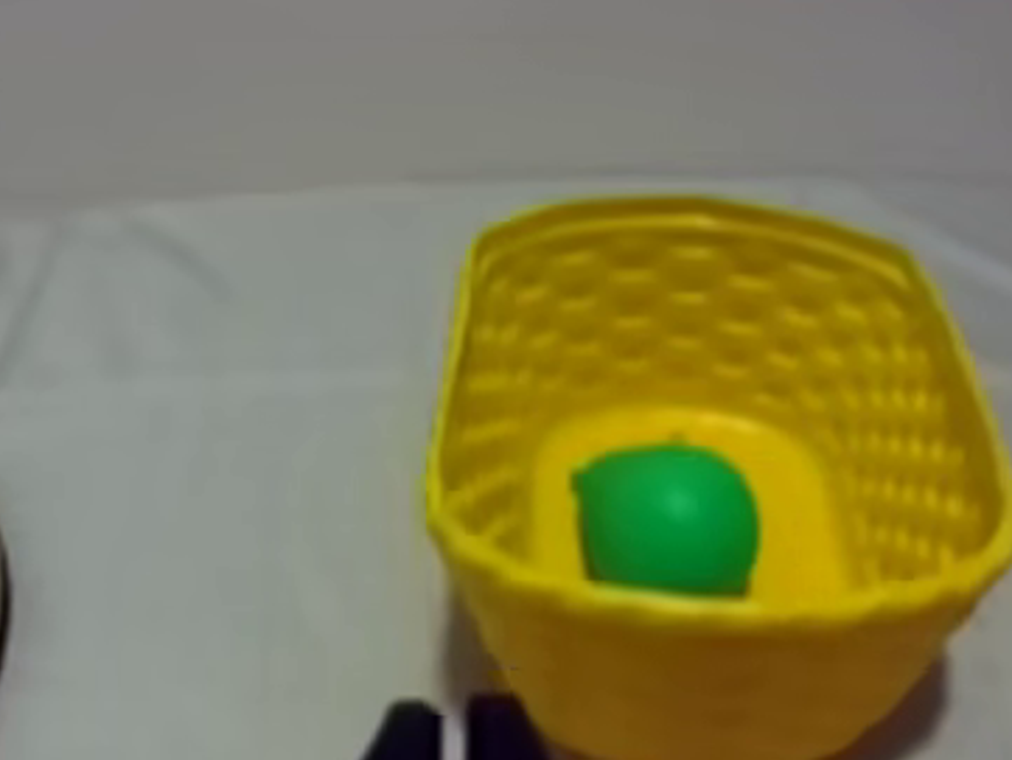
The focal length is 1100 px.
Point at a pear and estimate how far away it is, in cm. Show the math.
Position in the image: (665, 520)
Opposite edges: (578, 520), (758, 520)
Apparent span = 758 − 578 = 180 px
Physical span ≈ 6.3 cm
Distance from the camera = focal length × physical span ÷ apparent span = 1100 × 6.3 ÷ 180 = 38.5 cm
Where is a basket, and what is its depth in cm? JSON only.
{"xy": [730, 668], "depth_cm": 28.7}
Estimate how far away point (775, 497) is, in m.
0.447
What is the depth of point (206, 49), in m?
0.595
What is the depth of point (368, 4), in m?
0.587
